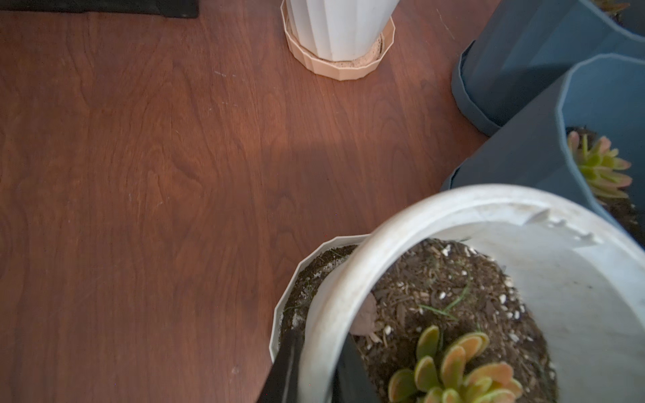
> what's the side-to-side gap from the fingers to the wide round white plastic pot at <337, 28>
right: 19 mm
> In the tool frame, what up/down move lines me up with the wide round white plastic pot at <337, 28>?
up: 133 mm
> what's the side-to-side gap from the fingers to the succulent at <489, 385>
right: 82 mm
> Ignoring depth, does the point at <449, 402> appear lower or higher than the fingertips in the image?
lower
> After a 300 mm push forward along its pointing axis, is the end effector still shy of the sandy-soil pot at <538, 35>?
no
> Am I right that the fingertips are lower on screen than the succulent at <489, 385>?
no
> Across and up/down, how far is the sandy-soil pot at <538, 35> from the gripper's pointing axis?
right: 170 mm and up: 121 mm
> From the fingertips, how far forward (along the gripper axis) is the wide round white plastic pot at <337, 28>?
200 mm
